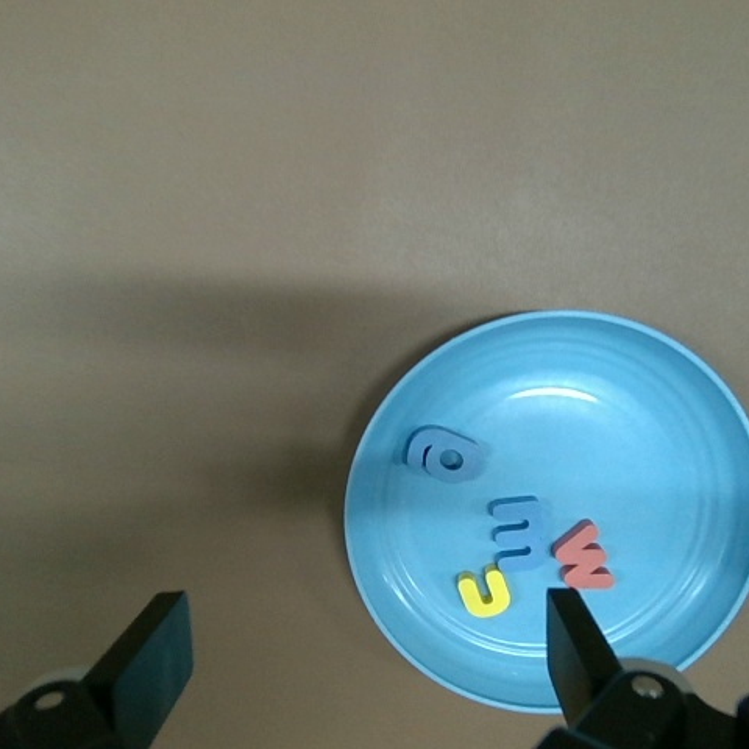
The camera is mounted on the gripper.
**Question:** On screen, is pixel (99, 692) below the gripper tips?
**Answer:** Yes

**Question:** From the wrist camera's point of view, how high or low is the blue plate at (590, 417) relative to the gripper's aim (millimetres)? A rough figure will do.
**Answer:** Up 25 mm

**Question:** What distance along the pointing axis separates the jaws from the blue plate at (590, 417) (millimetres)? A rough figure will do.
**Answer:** Approx. 129 mm

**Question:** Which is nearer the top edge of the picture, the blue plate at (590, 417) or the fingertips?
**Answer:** The blue plate at (590, 417)

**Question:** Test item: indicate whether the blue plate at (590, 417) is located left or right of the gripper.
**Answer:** Right

